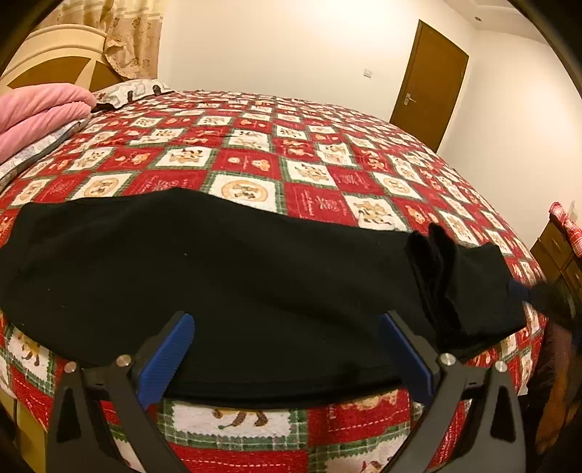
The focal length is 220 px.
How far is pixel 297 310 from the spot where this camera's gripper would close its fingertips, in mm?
20

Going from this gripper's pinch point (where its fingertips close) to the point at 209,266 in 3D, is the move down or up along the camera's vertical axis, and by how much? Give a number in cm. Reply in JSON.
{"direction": "up", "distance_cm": 2.2}

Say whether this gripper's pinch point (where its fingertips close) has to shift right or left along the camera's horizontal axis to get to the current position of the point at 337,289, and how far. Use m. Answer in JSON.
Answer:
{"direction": "right", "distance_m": 0.040}

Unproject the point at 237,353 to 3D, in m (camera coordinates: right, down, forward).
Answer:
(-0.029, 0.064, 0.123)

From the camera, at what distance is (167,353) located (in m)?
0.077

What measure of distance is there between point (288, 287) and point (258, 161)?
23.1 centimetres

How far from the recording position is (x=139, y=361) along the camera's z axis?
2.45 inches

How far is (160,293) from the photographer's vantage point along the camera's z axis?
0.439 ft

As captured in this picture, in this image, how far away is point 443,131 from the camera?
83.57 inches

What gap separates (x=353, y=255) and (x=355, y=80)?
2.489 meters

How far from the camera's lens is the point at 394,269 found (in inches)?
7.52

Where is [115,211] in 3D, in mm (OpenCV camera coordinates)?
(-155, -34, 159)

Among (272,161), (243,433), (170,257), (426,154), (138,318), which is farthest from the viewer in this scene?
(426,154)

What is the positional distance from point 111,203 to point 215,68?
7.279 ft

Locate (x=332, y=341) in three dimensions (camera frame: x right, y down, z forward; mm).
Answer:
(32, 62, 136)

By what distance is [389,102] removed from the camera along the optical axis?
194.7 cm

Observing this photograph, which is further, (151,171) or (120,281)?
(151,171)

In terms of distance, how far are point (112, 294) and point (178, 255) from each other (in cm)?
6.1

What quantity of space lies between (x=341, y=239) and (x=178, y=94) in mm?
1272

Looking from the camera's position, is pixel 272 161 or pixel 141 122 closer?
pixel 272 161

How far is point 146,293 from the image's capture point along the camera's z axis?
13.1 centimetres

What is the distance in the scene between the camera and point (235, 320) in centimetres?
13.6

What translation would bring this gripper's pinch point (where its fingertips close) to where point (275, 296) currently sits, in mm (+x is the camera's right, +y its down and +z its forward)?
(-6, -2, 19)

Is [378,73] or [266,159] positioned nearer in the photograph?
[266,159]

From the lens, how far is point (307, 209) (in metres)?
0.246

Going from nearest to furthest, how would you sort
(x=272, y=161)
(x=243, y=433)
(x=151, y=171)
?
1. (x=243, y=433)
2. (x=151, y=171)
3. (x=272, y=161)

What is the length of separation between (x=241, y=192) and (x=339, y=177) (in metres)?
0.183
